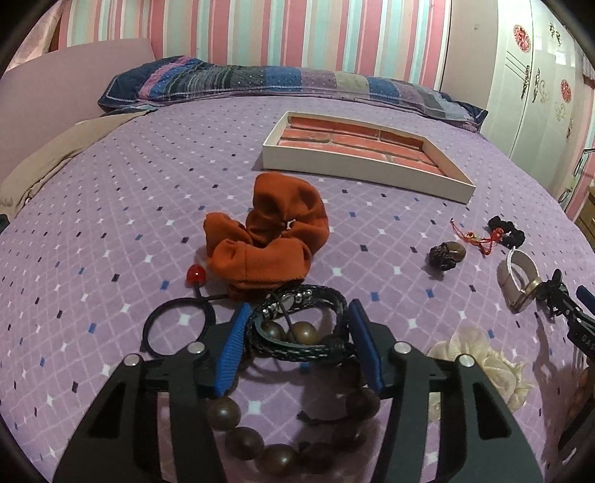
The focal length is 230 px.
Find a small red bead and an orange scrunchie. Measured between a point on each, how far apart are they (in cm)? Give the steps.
Small red bead: at (197, 274), depth: about 15.0 cm
Orange scrunchie: at (261, 255), depth: about 13.3 cm
Gap in the image plane: about 5.2 cm
Depth gap = 15.0 - 13.3 = 1.7 cm
Straight-line distance = sqrt(gap in the image plane^2 + depth gap^2) = sqrt(5.2^2 + 1.7^2) = 5.5 cm
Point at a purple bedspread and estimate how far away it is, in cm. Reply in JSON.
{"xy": [106, 243], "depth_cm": 17.4}
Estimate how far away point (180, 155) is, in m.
0.339
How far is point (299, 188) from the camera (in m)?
0.153
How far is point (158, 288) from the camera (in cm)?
14.8
